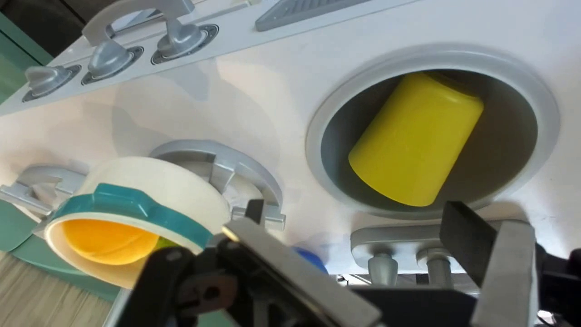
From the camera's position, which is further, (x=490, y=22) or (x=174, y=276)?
(x=490, y=22)

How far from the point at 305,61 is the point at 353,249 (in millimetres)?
194

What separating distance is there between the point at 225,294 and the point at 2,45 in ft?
5.174

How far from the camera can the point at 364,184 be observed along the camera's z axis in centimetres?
27.8

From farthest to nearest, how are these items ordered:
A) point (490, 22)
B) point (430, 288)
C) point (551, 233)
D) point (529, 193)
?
point (551, 233)
point (529, 193)
point (490, 22)
point (430, 288)

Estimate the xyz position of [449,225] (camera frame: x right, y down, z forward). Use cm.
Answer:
(7.3, 2.8, 15.5)

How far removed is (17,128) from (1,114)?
1.7cm

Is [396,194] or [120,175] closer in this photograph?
[120,175]

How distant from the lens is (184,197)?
22.6 cm

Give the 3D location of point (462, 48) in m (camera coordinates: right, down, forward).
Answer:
(0.091, -0.062, 0.177)

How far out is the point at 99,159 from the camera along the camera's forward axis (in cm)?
29.7

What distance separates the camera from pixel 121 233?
0.799ft

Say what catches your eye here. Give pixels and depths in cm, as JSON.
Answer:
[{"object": "sink", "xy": [314, 141], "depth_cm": 24.2}, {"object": "yellow cup", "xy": [417, 141], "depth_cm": 22.8}]

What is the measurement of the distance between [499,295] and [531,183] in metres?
0.202

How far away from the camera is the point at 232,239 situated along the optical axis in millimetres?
113

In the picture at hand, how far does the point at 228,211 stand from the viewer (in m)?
0.266

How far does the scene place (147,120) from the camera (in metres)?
0.252

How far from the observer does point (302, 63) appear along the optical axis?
0.198 metres
